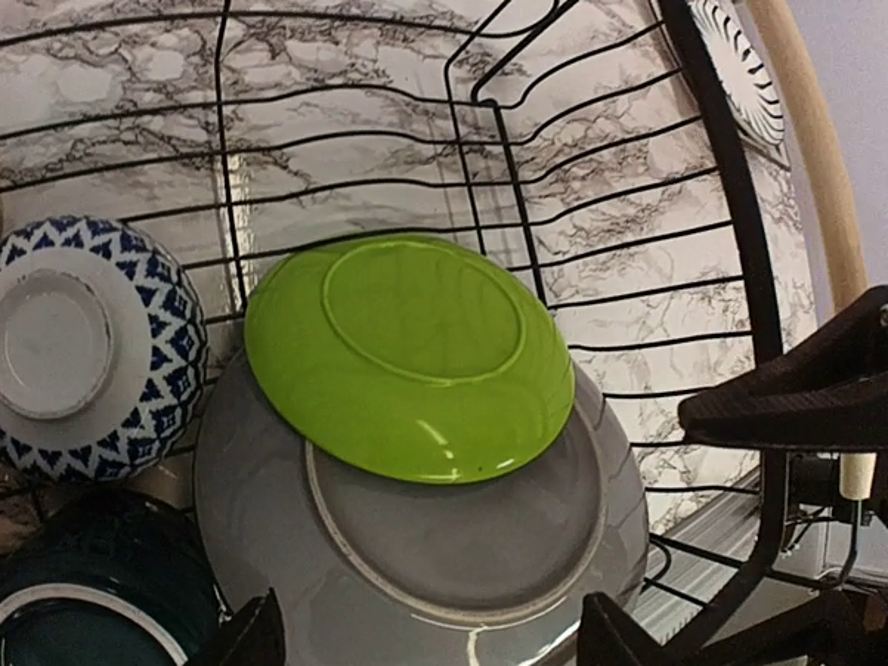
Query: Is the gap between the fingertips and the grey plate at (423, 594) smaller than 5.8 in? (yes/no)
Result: Yes.
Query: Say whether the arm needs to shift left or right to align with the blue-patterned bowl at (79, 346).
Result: Easy: left.
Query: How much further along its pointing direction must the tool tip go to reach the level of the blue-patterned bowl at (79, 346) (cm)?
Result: 6.2 cm forward.
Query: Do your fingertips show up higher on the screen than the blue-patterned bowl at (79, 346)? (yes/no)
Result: No.
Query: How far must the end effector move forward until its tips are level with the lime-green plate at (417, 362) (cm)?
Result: About 10.7 cm.
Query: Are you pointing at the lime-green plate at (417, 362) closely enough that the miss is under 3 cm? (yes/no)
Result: Yes.
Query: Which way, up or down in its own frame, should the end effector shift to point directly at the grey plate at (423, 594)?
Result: It's down in the gripper's frame.
